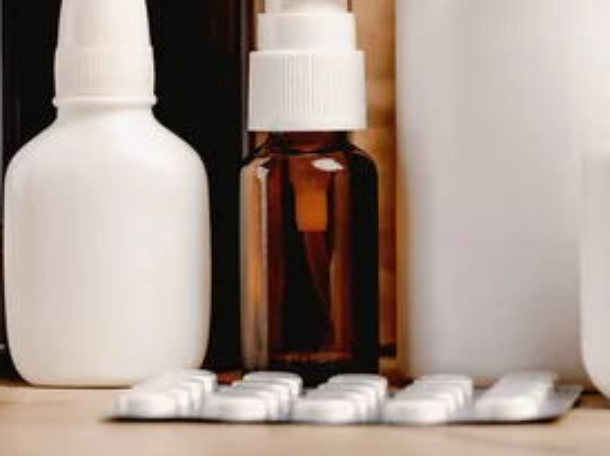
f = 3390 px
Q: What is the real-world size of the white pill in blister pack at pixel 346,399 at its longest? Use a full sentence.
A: Based on the photo, the length of the white pill in blister pack at pixel 346,399 is estimated at 8.5 cm.
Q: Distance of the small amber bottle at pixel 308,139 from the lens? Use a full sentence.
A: The camera is separated from the small amber bottle at pixel 308,139 by 67.0 cm.
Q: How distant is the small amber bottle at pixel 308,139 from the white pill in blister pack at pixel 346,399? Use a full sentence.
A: The direct distance between the white pill in blister pack at pixel 346,399 and the small amber bottle at pixel 308,139 works out to 6.4 cm.
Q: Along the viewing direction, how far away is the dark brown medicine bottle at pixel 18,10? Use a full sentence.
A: The estimated depth of the dark brown medicine bottle at pixel 18,10 from the camera is 69.9 cm.
